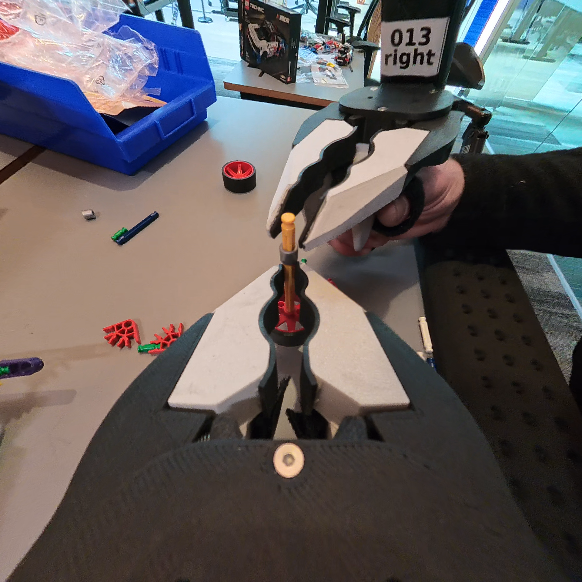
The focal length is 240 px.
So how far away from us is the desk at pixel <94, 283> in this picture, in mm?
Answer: About 230 mm from the camera.
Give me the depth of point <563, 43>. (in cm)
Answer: Point <563, 43> sits about 274.5 cm away.
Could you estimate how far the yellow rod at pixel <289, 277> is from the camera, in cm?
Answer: The camera is 13.2 cm from the yellow rod at pixel <289, 277>.
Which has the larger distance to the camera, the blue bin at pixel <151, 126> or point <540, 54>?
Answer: Looks like point <540, 54>.
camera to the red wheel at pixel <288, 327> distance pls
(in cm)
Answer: 16.2 cm.
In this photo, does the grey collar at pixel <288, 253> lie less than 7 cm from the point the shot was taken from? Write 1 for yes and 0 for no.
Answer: 0
